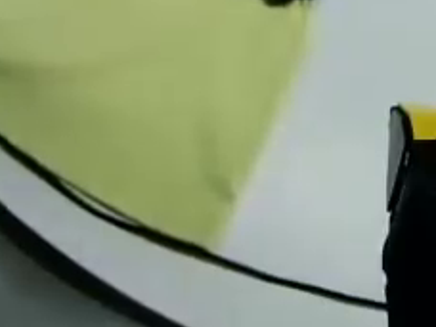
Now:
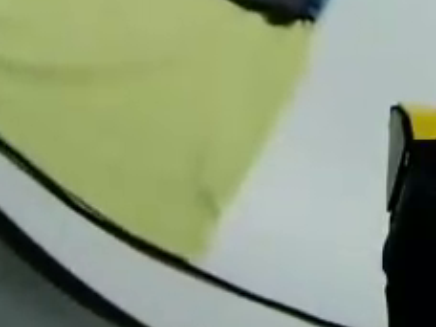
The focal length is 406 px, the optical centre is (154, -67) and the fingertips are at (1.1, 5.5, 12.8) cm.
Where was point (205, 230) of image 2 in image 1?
[220, 215]
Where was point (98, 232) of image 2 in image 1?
[109, 226]
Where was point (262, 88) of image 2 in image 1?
[265, 69]
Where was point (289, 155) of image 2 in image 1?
[298, 133]
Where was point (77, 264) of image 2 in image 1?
[91, 261]
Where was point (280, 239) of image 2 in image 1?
[297, 218]
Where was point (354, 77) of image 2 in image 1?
[357, 50]
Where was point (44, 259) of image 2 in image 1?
[57, 258]
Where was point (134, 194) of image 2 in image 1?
[144, 184]
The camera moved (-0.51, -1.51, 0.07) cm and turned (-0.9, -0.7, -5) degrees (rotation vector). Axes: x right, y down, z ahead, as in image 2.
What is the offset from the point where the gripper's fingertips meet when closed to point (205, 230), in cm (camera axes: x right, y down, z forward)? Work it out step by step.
Same point in image 1: (220, 215)
Lens distortion: too large to triangulate
Depth ≈ 21.2 cm
Right of the camera ≈ 3.3 cm
Down from the camera ≈ 19.5 cm
From the fingertips = (right, down, depth) − fingertips = (3.3, 19.5, 21.2) − (1.1, 5.5, 12.8) = (2.2, 14.0, 8.4) cm
If I closed now, would that point be between the fingertips? no
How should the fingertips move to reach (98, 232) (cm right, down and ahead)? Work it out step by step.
Same point in image 1: (109, 226)
Lens distortion: too large to triangulate
Depth ≈ 21.2 cm
Right of the camera ≈ -3.7 cm
Down from the camera ≈ 19.7 cm
From the fingertips = (right, down, depth) − fingertips = (-3.7, 19.7, 21.2) − (1.1, 5.5, 12.8) = (-4.8, 14.2, 8.4) cm
If I closed now, would that point be between the fingertips? no
